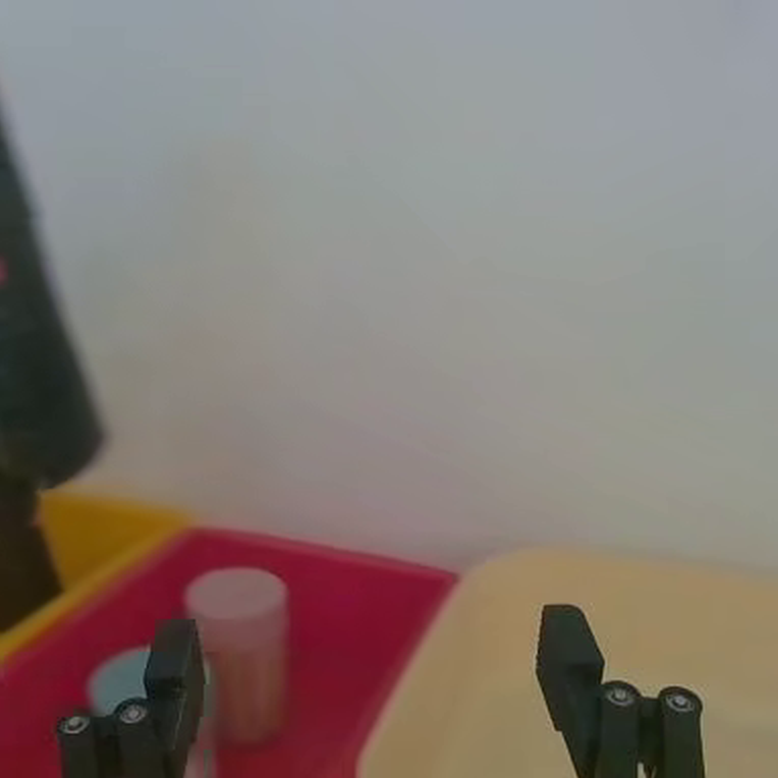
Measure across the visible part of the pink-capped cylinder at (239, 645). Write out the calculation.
Real size ≈ 8.8 cm
Endpoints: (234, 569), (247, 744)
Size in pixels = √((247 − 234)² + (744 − 569)²) = 175 px
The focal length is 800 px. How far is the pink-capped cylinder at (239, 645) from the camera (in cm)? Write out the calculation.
Depth = focal length × real size ÷ size in pixels = 800 × 8.8 ÷ 175 = 40.2 cm
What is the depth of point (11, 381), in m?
0.33
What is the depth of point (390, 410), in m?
0.49
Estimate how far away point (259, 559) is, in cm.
47.9
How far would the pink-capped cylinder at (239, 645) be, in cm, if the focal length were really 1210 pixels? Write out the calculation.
Depth = focal length × real size ÷ size in pixels = 1210 × 8.8 ÷ 175 = 60.8 cm
